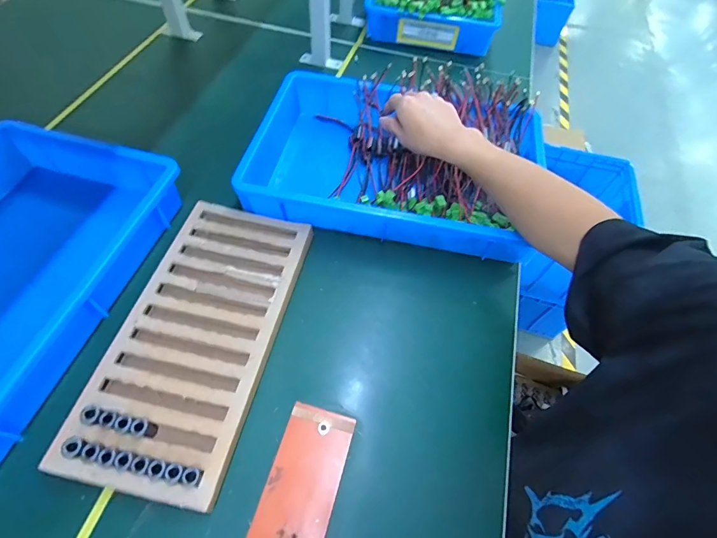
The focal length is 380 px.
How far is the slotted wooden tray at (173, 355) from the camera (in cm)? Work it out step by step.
Edge pixels: (229, 208), (123, 493)
Real size ~ 37.0 cm
Size in pixels = sqrt((229 - 123)**2 + (493 - 208)**2) = 304 px
Distance from the camera = focal length * real size / size in pixels = 380 * 37.0 / 304 = 46.2 cm
